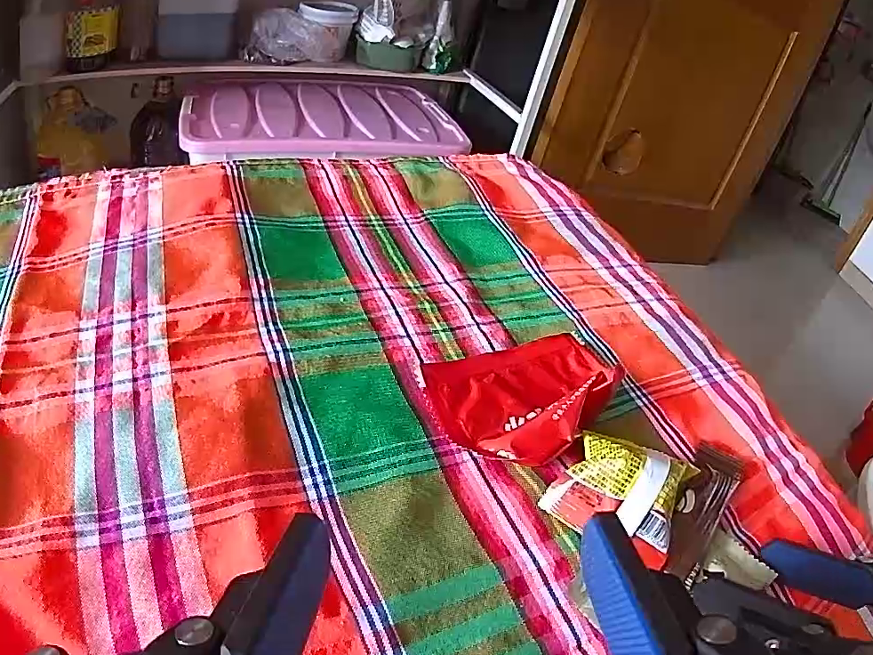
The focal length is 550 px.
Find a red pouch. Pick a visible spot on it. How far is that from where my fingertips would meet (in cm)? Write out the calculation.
Where the fingertips would meet: at (458, 521), depth ≈ 13.1 cm
Red pouch: at (522, 402), depth ≈ 23.9 cm
Forward = object depth - fingertip depth = 23.9 - 13.1 = 10.8 cm
Right of the fingertips ≈ 2.8 cm
Down from the fingertips ≈ -2.5 cm
Distance = sqrt(forward^2 + right^2 + down^2) = sqrt(10.8^2 + 2.8^2 + (-2.5)^2) = 11.4 cm
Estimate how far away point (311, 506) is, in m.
0.18
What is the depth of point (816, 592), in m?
0.18
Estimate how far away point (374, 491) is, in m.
0.19
